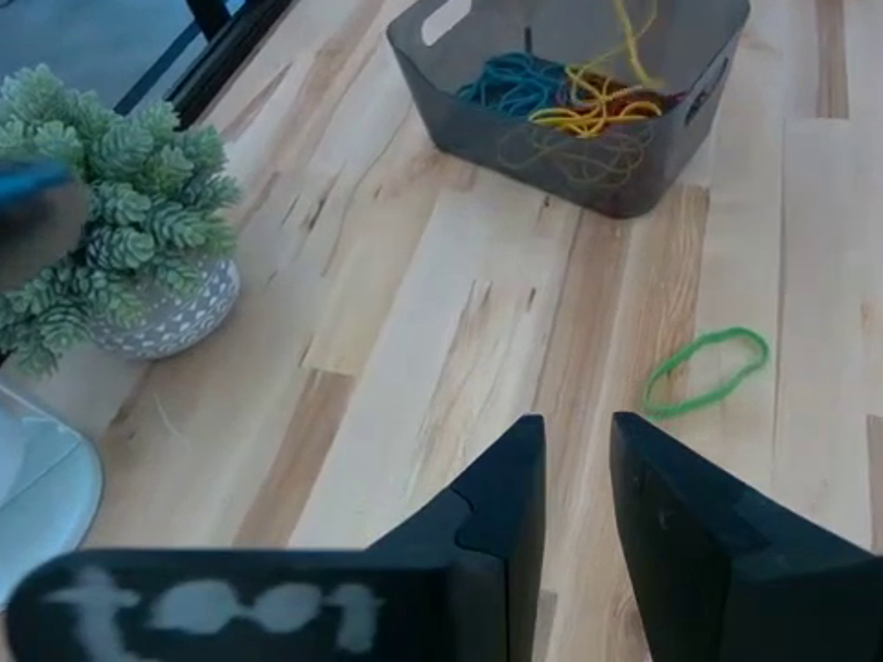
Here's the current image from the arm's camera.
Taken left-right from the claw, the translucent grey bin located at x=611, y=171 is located 1.5 inches to the right.
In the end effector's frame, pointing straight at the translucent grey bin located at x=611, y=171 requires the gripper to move up.
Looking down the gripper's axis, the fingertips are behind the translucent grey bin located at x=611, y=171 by 10.3 inches.
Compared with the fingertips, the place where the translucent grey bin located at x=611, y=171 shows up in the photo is higher.
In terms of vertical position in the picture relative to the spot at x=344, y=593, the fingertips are further up.
